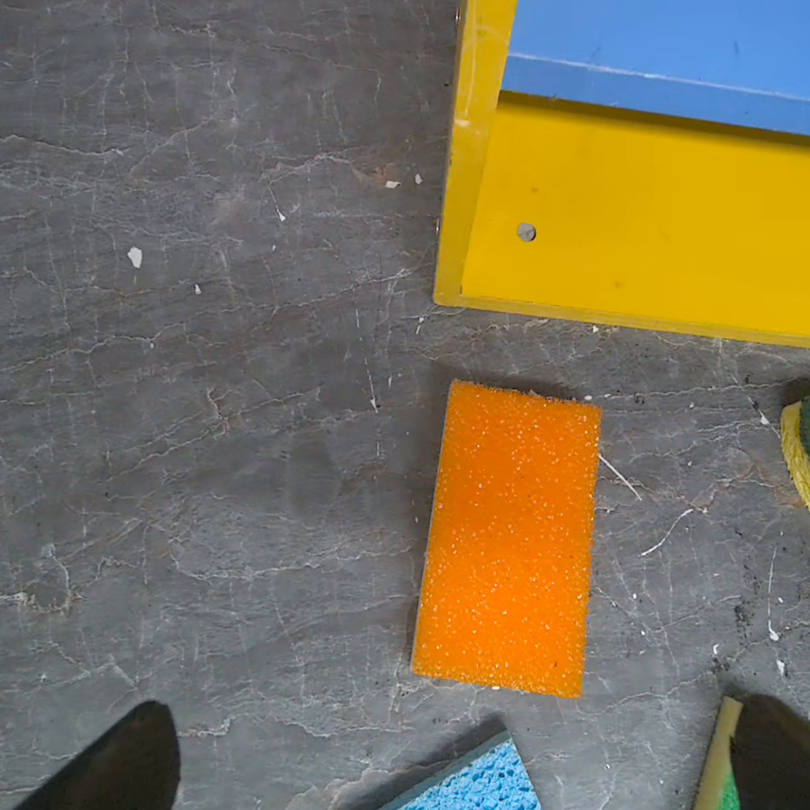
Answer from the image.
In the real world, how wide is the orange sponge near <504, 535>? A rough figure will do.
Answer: 0.07 metres
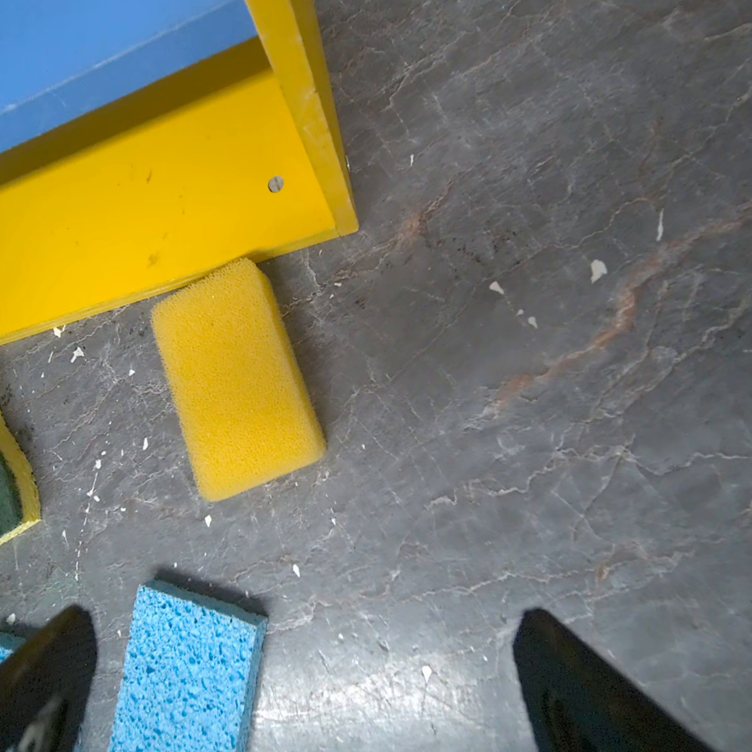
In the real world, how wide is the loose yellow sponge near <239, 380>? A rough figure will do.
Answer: 0.07 metres
